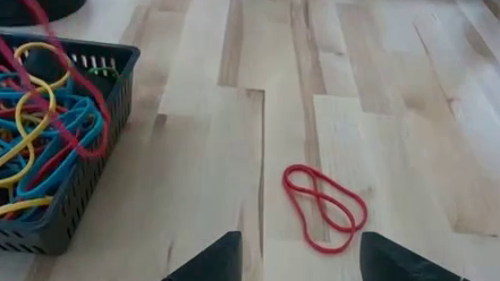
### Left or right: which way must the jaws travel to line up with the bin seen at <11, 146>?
left

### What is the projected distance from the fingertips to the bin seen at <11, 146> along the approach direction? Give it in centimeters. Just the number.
9.3

